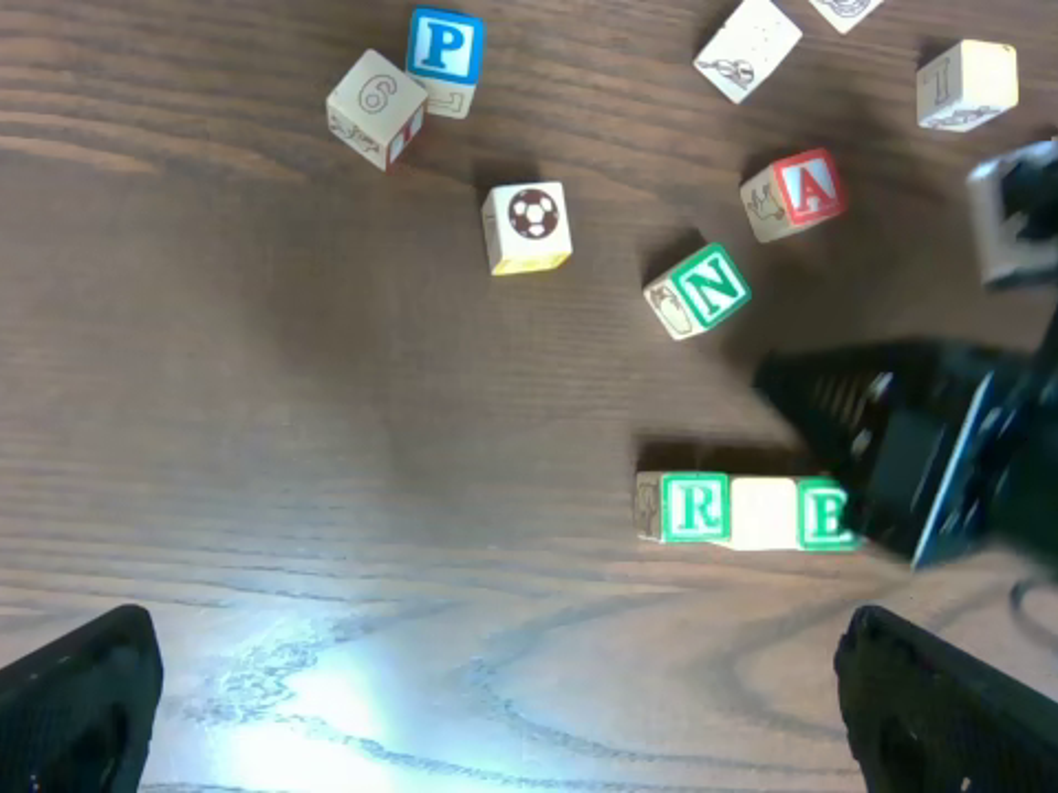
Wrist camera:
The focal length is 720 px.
### Which of the ball-picture cube located at column 523, row 210 or the pale block located at column 968, row 87 would come nearer the other if slid leftward in the camera's view?
The pale block.

### Would the ball-picture cube located at column 523, row 210 have to move rightward in the image to sit directly above or below the pale block located at column 968, row 87?
Yes.

